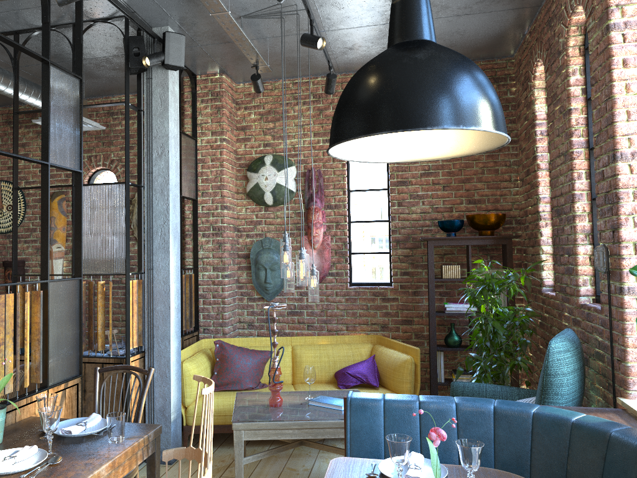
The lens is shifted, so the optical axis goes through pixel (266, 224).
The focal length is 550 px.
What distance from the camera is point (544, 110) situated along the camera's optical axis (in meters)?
4.33

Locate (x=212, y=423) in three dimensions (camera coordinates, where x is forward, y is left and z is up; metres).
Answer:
(2.36, 0.23, -0.85)

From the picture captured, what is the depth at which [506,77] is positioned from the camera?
16.5 feet

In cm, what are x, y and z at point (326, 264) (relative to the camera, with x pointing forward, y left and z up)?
(533, -59, -38)

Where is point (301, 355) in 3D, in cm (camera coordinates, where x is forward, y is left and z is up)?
(501, -32, -119)

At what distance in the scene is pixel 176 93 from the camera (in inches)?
171

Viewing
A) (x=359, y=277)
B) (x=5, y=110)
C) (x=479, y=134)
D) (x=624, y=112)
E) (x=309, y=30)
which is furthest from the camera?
(x=5, y=110)

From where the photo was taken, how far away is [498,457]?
2.51m

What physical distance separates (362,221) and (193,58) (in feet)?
7.28

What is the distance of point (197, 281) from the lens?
5293 millimetres

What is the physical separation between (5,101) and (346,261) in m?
4.21

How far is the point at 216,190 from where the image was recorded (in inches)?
209

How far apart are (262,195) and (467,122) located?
4.08 metres

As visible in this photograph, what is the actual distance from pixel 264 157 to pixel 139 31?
1.74 metres

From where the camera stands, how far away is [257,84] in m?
4.70

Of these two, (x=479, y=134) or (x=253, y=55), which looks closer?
(x=479, y=134)

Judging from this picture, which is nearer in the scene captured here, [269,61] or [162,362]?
[162,362]

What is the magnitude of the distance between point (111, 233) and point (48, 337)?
110cm

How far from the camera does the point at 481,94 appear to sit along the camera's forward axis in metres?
1.45

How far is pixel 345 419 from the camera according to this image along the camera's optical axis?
2.89 meters

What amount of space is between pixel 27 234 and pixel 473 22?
503cm

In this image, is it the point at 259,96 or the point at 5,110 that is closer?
the point at 259,96

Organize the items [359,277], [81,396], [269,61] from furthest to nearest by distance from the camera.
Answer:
[359,277]
[269,61]
[81,396]
